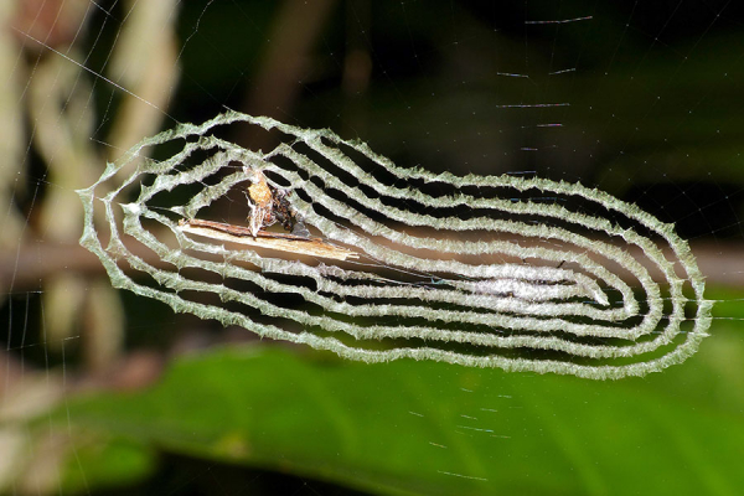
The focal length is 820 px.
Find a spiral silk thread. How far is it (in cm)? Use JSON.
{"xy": [401, 256], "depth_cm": 6.6}
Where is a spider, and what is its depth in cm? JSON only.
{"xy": [270, 206], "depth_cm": 6.4}
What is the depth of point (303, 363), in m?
0.059
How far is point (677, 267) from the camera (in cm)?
6.4
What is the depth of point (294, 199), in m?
0.065
